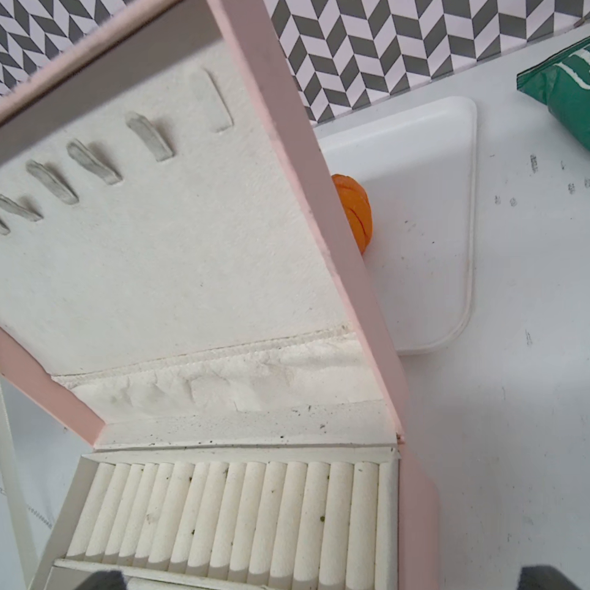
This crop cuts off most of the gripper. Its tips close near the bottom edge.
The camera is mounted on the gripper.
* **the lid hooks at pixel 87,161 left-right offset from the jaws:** left: 7.9 cm
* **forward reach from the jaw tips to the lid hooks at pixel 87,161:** 9.6 cm
